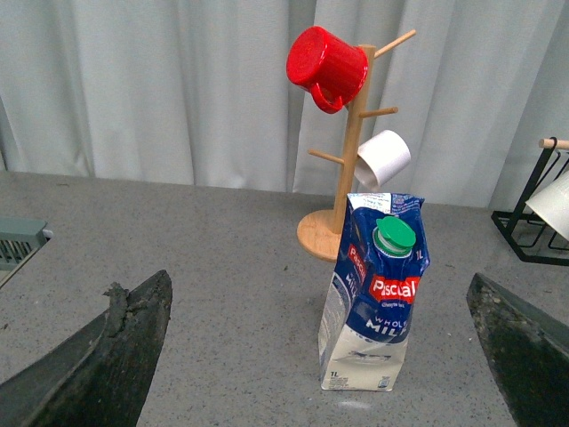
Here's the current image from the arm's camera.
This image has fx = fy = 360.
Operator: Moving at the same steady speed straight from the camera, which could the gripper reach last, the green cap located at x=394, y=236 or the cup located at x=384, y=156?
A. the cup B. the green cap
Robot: A. the cup
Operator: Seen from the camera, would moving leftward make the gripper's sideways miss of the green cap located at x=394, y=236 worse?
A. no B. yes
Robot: B. yes
